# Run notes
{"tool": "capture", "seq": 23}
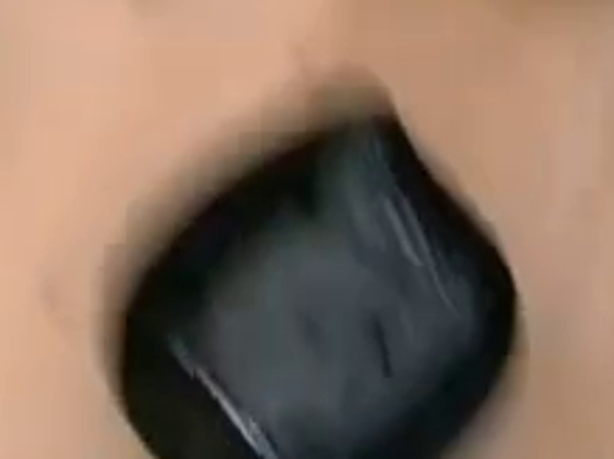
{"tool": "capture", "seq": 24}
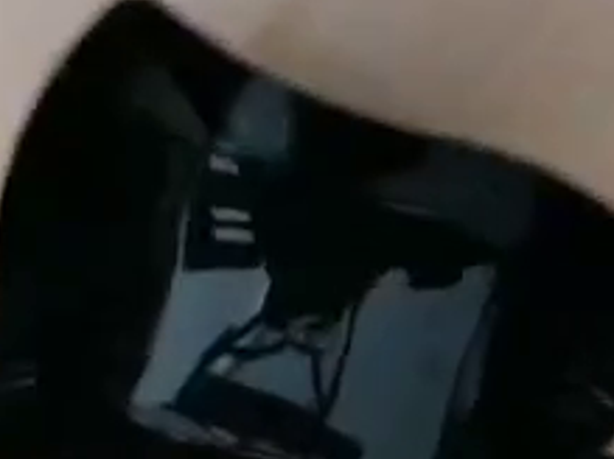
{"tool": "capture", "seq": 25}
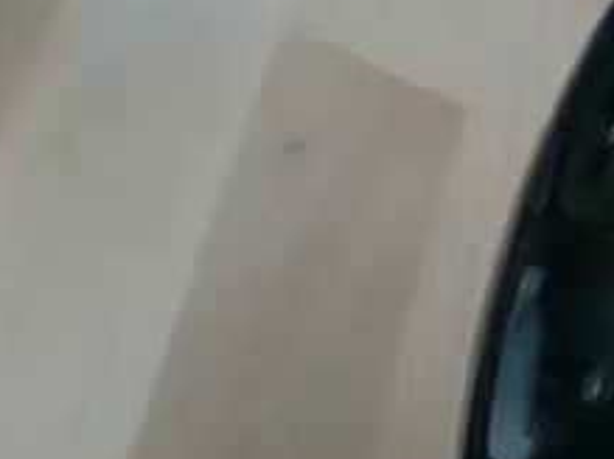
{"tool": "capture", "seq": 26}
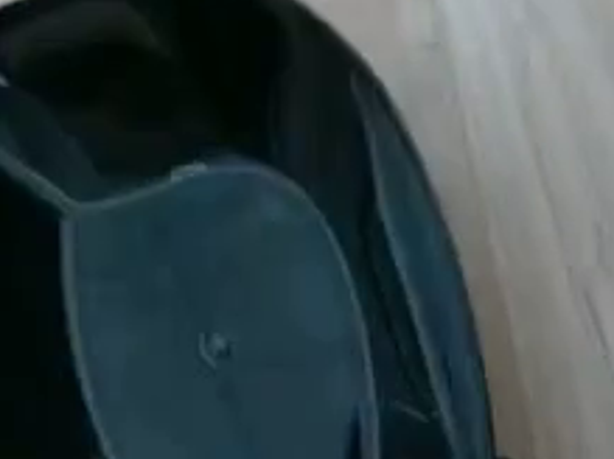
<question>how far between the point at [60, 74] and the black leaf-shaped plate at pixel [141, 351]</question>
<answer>Around 3.8cm.</answer>
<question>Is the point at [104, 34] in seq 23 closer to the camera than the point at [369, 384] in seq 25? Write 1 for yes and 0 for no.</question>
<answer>0</answer>
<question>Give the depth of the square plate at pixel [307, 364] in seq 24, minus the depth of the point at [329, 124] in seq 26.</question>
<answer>2.1cm.</answer>
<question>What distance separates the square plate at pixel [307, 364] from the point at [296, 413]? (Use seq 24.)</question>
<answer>Around 0.7cm.</answer>
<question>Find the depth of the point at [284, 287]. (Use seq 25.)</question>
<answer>Around 19.6cm.</answer>
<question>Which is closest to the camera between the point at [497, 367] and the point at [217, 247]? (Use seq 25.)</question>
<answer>The point at [497, 367].</answer>
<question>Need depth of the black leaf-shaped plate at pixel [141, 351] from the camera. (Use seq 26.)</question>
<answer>Around 12.6cm.</answer>
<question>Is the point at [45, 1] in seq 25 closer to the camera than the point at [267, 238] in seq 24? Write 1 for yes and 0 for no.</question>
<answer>0</answer>
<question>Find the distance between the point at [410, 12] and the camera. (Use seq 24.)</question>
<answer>Around 13.8cm.</answer>
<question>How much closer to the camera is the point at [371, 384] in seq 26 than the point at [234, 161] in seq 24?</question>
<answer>2.5cm.</answer>
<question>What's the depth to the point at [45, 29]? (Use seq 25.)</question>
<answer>Around 19.9cm.</answer>
